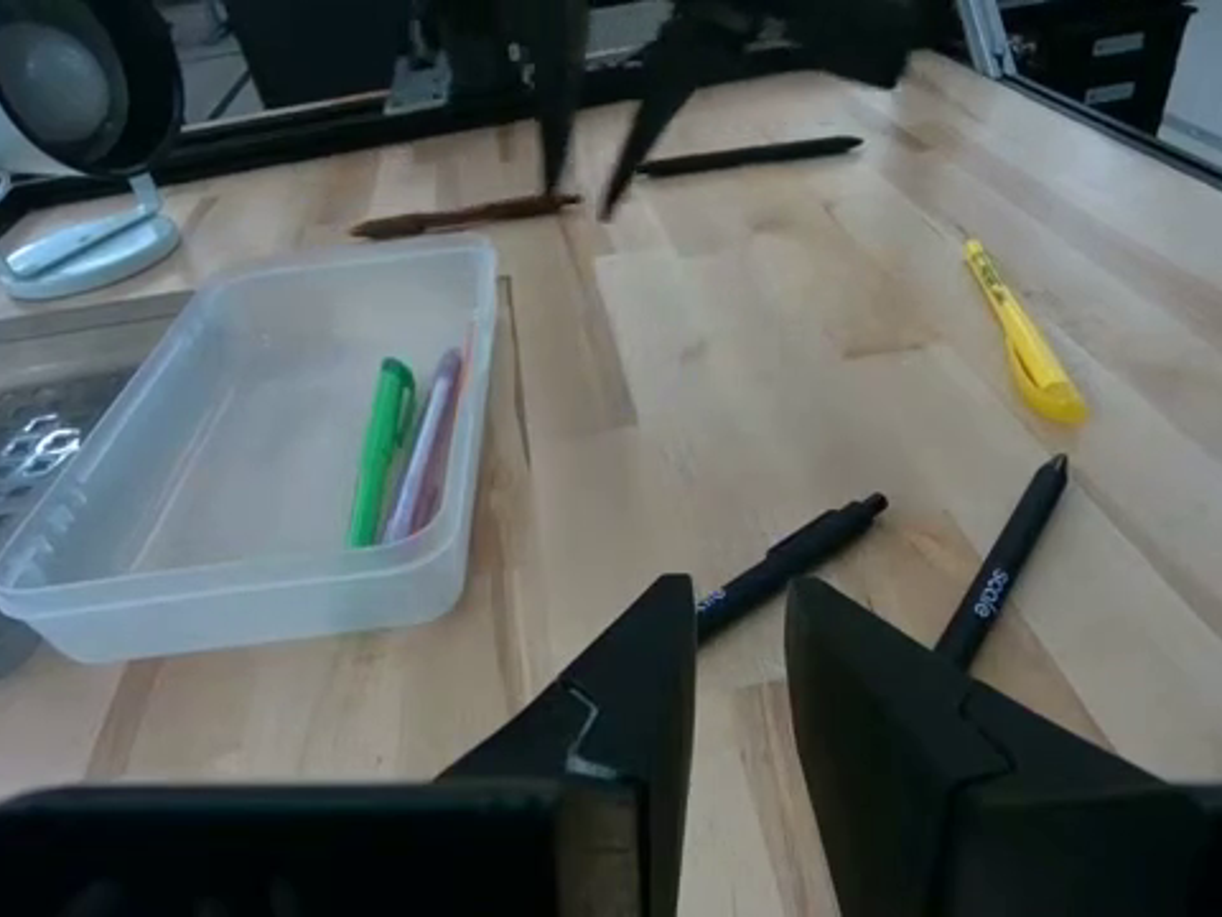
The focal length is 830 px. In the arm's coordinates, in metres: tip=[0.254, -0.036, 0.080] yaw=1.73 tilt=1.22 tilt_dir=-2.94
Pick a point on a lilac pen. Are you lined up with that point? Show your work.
Lilac pen: at (416, 487)
Spot straight below the gripper: below the image
Offset right in the image ≈ -0.116 m
Offset up in the image ≈ 0.158 m
Image right, in the arm's axes = (cos(yaw), sin(yaw)) = (cos(1.73), sin(1.73)) = (-0.159, 0.987)
Image up, in the arm's axes = (-sin(yaw), cos(yaw)) = (-0.987, -0.159)
Move = offset right × image right + offset up × image up = -0.116 × (-0.159, 0.987) + 0.158 × (-0.987, -0.159) = (-0.138, -0.140) m
Goal = tip + move = (0.254, -0.036) + (-0.138, -0.140) = (0.116, -0.176) m
Length of the move = √((-0.138)² + (-0.140)²) = 0.197 m
Lined up (within 0.02 m)? 0.197 ≥ 0.02, so no
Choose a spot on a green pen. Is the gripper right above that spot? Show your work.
Green pen: at (393, 390)
Spot straight below the gripper: below the image
Offset right in the image ≈ -0.137 m
Offset up in the image ≈ 0.212 m
Image right, in the arm's axes = (cos(yaw), sin(yaw)) = (cos(1.73), sin(1.73)) = (-0.159, 0.987)
Image up, in the arm's axes = (-sin(yaw), cos(yaw)) = (-0.987, -0.159)
Move = offset right × image right + offset up × image up = -0.137 × (-0.159, 0.987) + 0.212 × (-0.987, -0.159) = (-0.187, -0.169) m
Goal = tip + move = (0.254, -0.036) + (-0.187, -0.169) = (0.067, -0.205) m
Length of the move = √((-0.187)² + (-0.169)²) = 0.252 m
Lined up (within 0.02 m)? 0.252 ≥ 0.02, so no
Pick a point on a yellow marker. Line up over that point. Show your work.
Yellow marker: at (1050, 393)
Spot straight below the gripper: below the image
Offset right in the image ≈ 0.120 m
Offset up in the image ≈ 0.178 m
Image right, in the arm's axes = (cos(yaw), sin(yaw)) = (cos(1.73), sin(1.73)) = (-0.159, 0.987)
Image up, in the arm's axes = (-sin(yaw), cos(yaw)) = (-0.987, -0.159)
Move = offset right × image right + offset up × image up = 0.120 × (-0.159, 0.987) + 0.178 × (-0.987, -0.159) = (-0.195, 0.090) m
Goal = tip + move = (0.254, -0.036) + (-0.195, 0.090) = (0.059, 0.054) m
Length of the move = √((-0.195)² + 0.090²) = 0.215 m
Lined up to begin with (within 0.02 m)? 0.215 ≥ 0.02, so no
